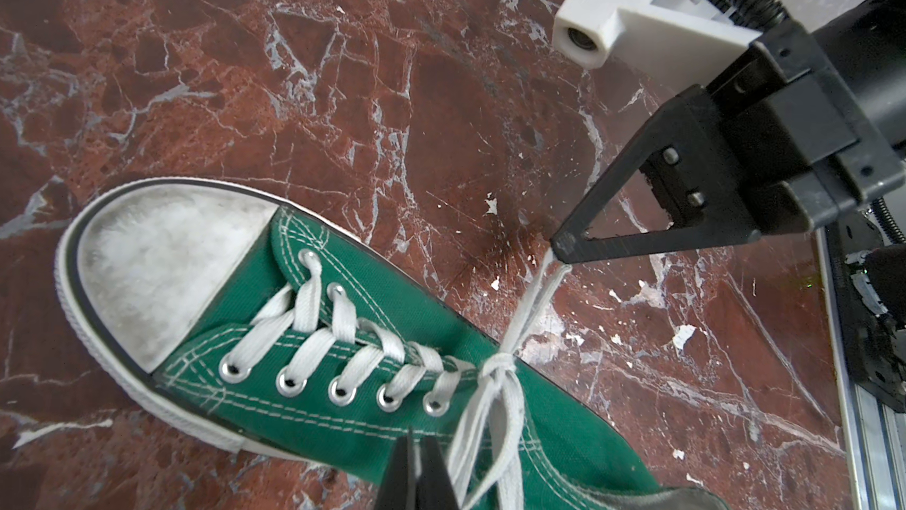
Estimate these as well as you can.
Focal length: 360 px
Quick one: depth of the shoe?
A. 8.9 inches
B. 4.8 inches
B
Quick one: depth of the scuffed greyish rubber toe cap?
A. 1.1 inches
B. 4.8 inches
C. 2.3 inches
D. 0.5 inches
B
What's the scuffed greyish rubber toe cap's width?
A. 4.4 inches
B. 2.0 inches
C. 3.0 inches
B
